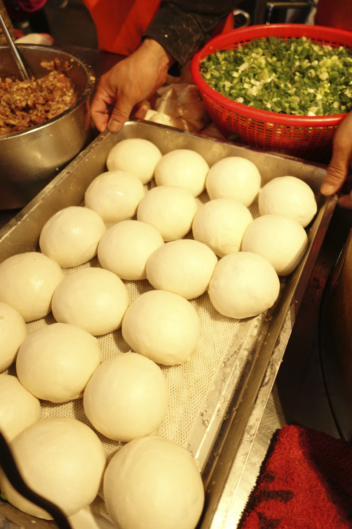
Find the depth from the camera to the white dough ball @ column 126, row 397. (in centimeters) 38.3 cm
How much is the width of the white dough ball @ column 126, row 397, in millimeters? 85 mm
